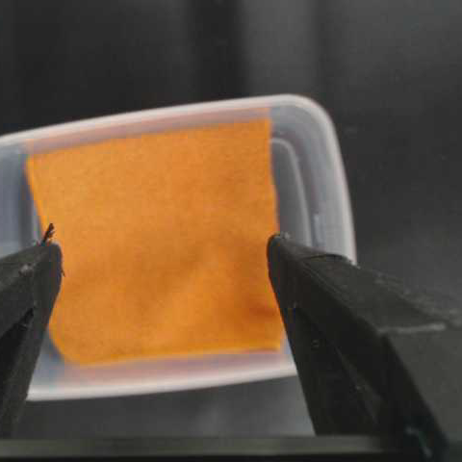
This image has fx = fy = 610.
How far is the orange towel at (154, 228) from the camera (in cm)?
35.7
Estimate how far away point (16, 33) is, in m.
0.402
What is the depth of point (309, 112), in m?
0.344
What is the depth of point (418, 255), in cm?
37.6
